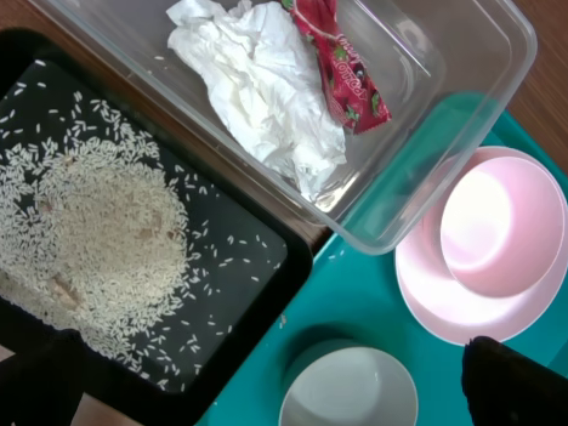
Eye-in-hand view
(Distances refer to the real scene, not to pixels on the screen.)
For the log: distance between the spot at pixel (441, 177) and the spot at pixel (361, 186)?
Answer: Best guess: 9.4 centimeters.
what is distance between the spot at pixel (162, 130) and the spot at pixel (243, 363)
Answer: It comes to 20.3 centimeters.
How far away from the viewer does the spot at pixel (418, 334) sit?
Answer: It's 38.2 centimeters away.
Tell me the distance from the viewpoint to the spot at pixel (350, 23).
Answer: Close to 33.2 centimeters.
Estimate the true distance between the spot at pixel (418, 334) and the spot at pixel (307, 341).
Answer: Straight line: 11.1 centimeters.
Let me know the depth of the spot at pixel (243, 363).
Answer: Looks like 33.2 centimeters.
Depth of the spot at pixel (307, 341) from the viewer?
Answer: Roughly 35.8 centimeters from the viewpoint.
